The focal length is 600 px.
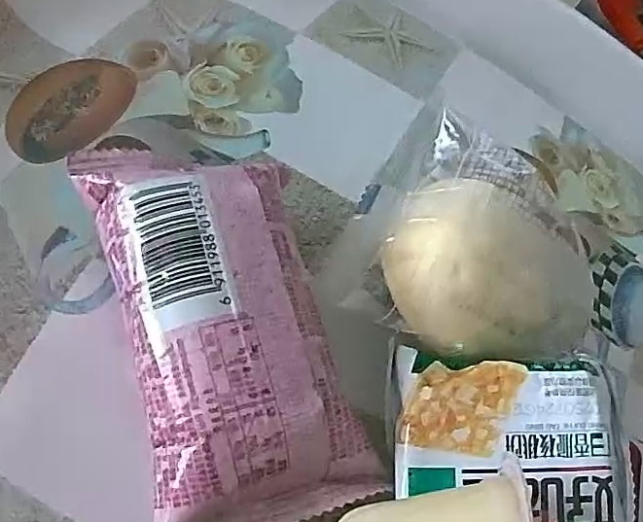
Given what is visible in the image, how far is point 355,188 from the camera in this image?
0.700 ft

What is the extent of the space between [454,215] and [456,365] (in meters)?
0.041

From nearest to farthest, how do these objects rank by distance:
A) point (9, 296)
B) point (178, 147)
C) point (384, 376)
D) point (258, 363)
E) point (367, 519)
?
point (367, 519) < point (258, 363) < point (9, 296) < point (384, 376) < point (178, 147)

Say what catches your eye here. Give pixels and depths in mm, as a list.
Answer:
- bagged bun [478, 284]: 154 mm
- green-white pack [503, 437]: 143 mm
- pink pack [215, 330]: 132 mm

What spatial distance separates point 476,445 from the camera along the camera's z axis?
0.143m

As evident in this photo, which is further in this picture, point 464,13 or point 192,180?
point 464,13

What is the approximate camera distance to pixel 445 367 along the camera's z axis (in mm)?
157

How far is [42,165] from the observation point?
0.182 meters

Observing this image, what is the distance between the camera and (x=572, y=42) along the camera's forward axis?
0.944 feet

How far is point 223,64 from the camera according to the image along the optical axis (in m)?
0.227

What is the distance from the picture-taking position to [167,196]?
0.474 ft

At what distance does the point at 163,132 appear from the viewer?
0.663ft

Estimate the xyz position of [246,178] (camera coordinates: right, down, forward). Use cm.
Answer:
(-2.0, -2.2, 15.7)

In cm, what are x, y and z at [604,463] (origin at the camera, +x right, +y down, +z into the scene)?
(7.1, 5.0, 13.2)

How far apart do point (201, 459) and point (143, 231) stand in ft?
0.179

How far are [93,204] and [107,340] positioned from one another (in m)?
0.038

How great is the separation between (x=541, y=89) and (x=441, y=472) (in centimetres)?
24.6
